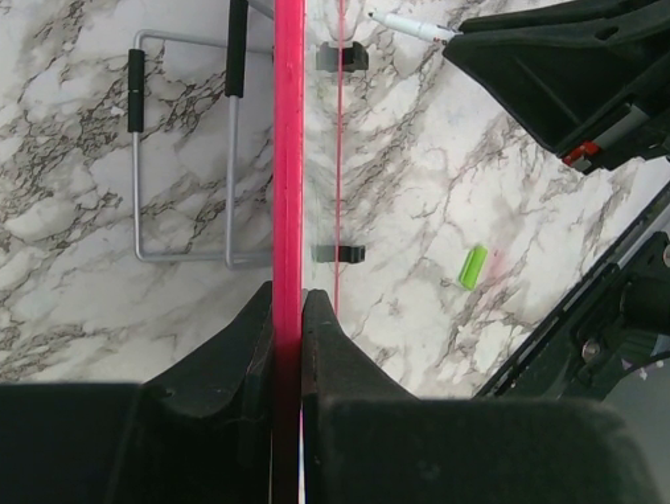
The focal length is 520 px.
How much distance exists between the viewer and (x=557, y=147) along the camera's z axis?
0.272 metres

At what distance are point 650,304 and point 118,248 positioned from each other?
1.851 feet

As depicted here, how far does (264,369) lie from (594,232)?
0.600m

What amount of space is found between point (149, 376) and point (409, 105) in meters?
0.303

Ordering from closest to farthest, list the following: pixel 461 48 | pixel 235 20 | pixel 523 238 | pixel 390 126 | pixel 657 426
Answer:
pixel 461 48
pixel 235 20
pixel 390 126
pixel 523 238
pixel 657 426

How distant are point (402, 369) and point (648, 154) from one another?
0.292m

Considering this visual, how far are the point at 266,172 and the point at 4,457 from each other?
0.365 metres

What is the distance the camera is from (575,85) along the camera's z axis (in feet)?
0.819

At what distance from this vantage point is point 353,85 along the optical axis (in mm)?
418

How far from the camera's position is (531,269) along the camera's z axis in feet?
1.813

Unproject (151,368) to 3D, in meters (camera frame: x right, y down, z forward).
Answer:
(-0.129, 0.082, 0.360)

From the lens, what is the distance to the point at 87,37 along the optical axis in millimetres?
316

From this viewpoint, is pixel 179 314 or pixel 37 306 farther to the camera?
pixel 179 314

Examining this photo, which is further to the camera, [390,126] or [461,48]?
[390,126]

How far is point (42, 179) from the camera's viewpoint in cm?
31.3

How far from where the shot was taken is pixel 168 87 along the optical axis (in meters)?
0.344

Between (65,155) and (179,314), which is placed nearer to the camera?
(65,155)

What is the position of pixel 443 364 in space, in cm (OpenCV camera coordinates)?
(10.3, 10.7, 50.4)

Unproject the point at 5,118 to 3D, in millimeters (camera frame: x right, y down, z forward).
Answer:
(-199, -81, 299)

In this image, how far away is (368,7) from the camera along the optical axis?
0.417 m

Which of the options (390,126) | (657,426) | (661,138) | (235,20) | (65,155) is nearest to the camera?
(661,138)

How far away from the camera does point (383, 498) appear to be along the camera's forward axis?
0.031m

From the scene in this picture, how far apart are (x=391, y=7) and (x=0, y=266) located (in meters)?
0.353
